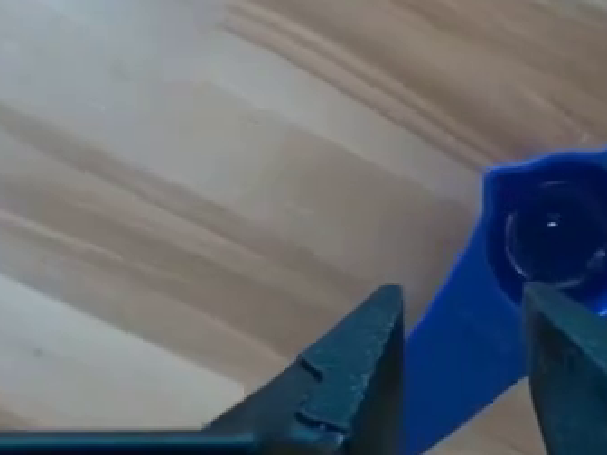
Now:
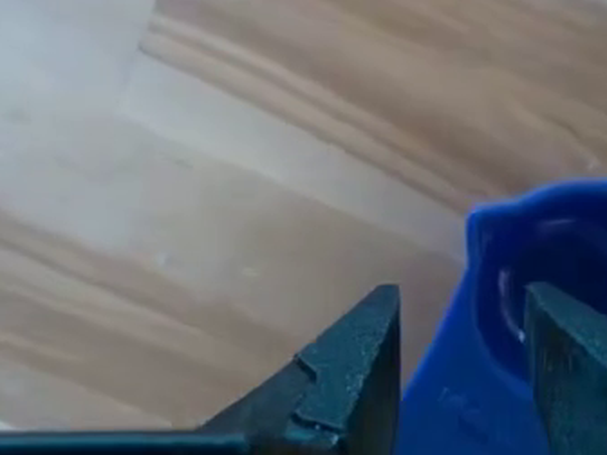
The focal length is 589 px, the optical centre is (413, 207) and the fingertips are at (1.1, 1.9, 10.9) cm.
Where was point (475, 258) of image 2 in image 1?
[488, 211]
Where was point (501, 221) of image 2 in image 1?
[510, 181]
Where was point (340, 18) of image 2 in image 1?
[390, 11]
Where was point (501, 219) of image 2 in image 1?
[510, 180]
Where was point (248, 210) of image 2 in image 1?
[301, 160]
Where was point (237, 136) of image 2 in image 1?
[298, 101]
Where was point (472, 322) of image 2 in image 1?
[483, 260]
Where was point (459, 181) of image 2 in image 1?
[473, 144]
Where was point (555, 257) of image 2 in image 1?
[550, 211]
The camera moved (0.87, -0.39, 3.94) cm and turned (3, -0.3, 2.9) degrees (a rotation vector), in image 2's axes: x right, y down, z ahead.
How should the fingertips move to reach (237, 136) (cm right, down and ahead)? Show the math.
Same point in image 1: (298, 101)
Lens distortion: small
Corrected for the turn = (298, 101) rotated by (-3, 0.3, -2.9) degrees = (298, 138)
Shift in x = 298 - 237 = 61 px
Pixels from centre = 298 - 413 = -115 px
Depth = (focal length * move right - pixels from centre * move ahead) / shift = (589 * 0.87 - (-115) * 3.94) / 61 = (512.43 - (-453.1)) / 61 = 965.53 / 61 = 15.8 cm
Right of the camera = (x - centre x) * depth / focal length = (237 - 413) * 15.8 / 589 = -4.7 cm
Down from the camera = (y - centre y) * depth / focal length = (136 - 207) * 15.8 / 589 = -1.9 cm
Offset = (right, down, depth) - fingertips = (-4.7, -1.9, 15.8) - (1.1, 1.9, 10.9) = (-5.8, -3.8, 4.9) cm
Would the fingertips close on that exact spot? no
